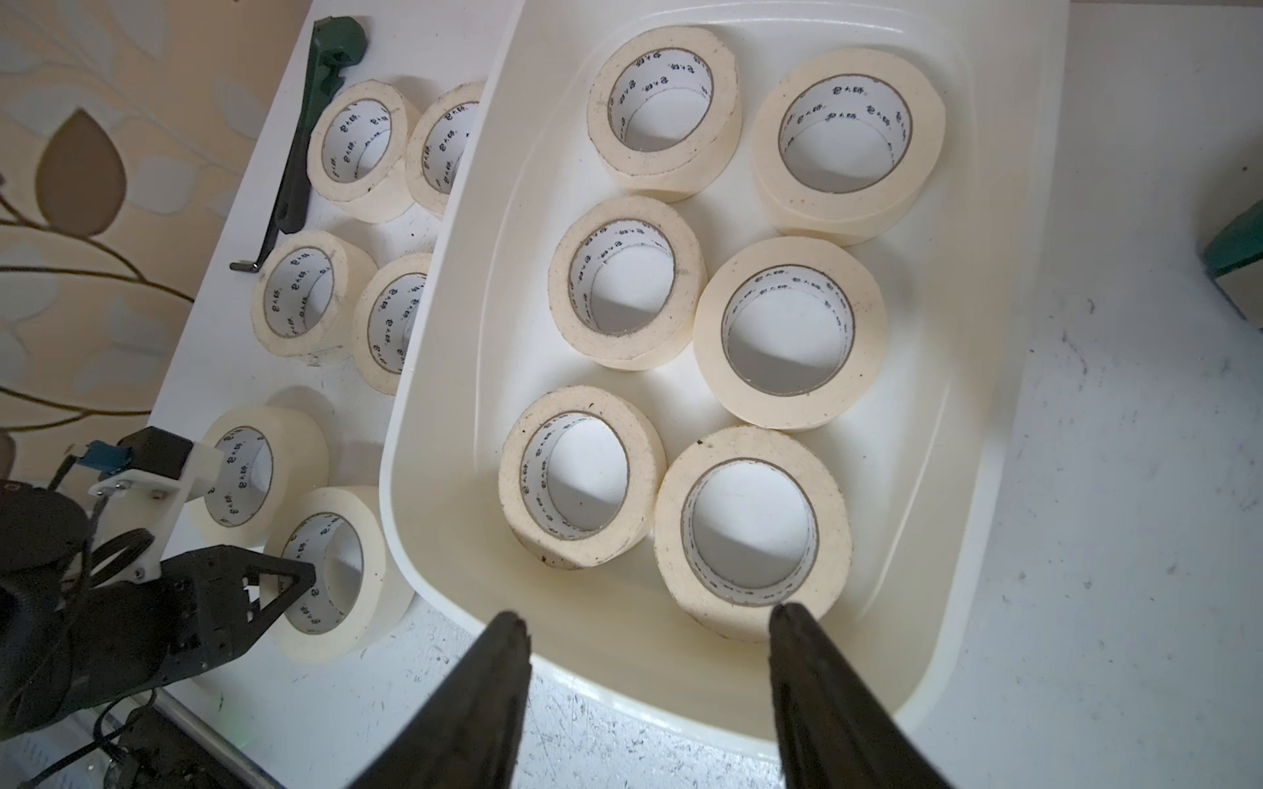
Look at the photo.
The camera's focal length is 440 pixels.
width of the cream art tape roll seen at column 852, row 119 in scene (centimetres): 11.6
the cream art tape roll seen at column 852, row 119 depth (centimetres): 32.5
